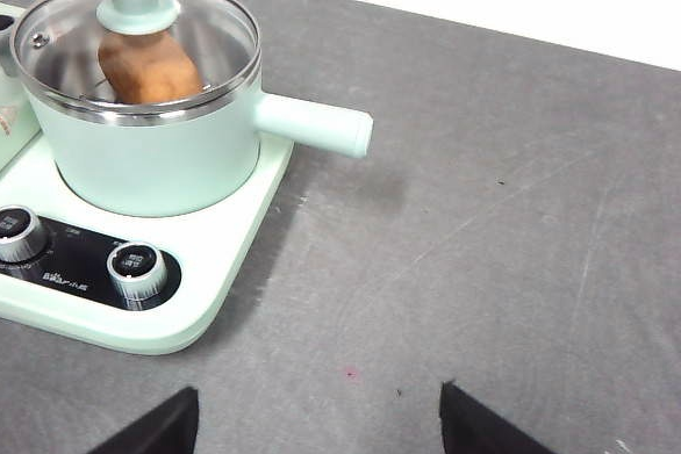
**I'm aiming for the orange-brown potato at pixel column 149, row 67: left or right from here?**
For the orange-brown potato at pixel column 149, row 67, it's left.

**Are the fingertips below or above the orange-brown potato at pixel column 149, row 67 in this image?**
In the image, the fingertips are below the orange-brown potato at pixel column 149, row 67.

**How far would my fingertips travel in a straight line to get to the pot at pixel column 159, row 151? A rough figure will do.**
25 cm in a straight line.

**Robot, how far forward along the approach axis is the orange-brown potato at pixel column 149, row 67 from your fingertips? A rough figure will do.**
Something like 27 cm.

